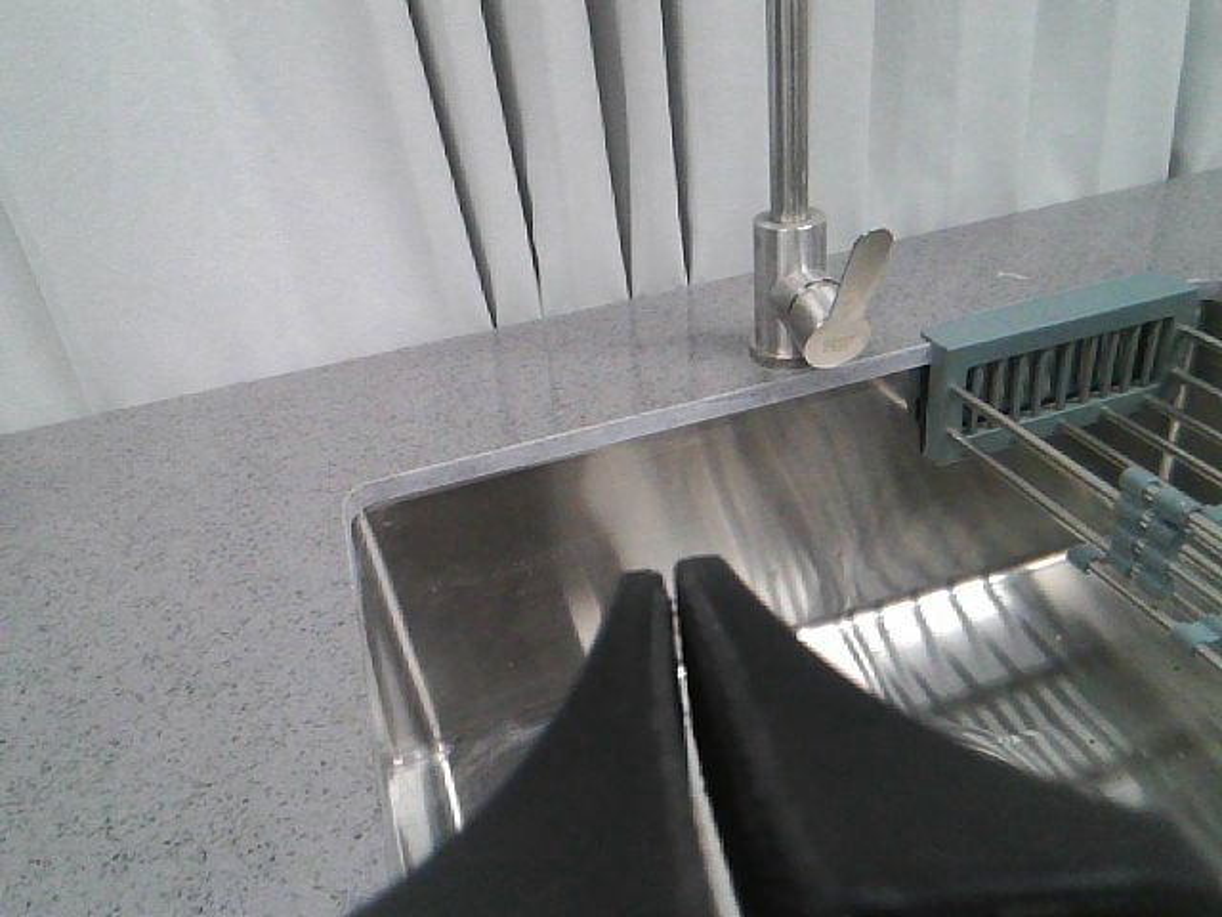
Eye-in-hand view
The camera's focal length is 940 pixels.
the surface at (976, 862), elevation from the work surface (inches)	9.2
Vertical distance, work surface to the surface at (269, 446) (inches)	0.0
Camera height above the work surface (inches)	11.3
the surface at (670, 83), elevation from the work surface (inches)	5.9
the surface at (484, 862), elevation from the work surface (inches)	9.1
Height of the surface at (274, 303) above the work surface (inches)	2.0
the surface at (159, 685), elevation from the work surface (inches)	0.0
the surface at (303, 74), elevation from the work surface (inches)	7.5
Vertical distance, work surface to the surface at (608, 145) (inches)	4.5
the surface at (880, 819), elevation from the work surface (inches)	9.1
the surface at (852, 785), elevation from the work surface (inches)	9.1
